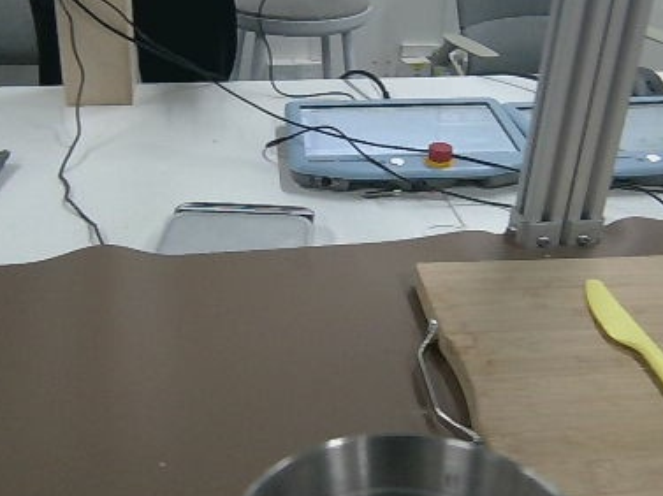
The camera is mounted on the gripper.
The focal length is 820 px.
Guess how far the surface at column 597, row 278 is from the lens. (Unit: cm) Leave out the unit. 58.0
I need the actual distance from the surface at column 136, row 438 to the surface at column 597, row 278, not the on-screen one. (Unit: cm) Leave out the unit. 33.0
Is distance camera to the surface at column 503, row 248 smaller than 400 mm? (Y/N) N
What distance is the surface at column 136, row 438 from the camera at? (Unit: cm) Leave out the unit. 45.1
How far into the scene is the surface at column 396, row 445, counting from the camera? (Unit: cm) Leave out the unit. 30.4
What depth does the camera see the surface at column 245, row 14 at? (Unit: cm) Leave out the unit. 178.2
